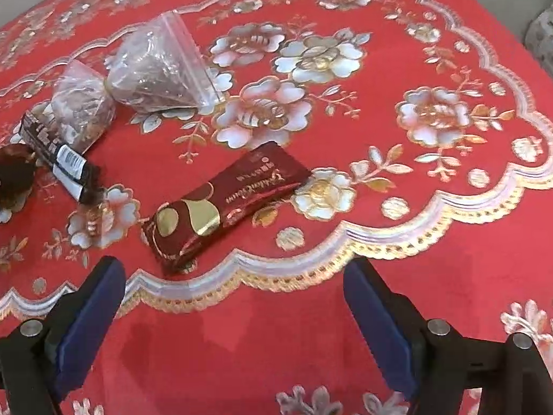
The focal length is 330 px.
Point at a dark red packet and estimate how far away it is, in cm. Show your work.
Pixel: (266, 173)
Edges: (153, 250), (290, 155)
Apparent size = sqrt((290 - 153)^2 + (250 - 155)^2) = 167 px
Actual size: about 8.4 cm
Distance = focal length * actual size / apparent size = 330 * 8.4 / 167 = 16.6 cm
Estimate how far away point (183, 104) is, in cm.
20.3
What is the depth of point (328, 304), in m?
0.126
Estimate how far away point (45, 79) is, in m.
0.303
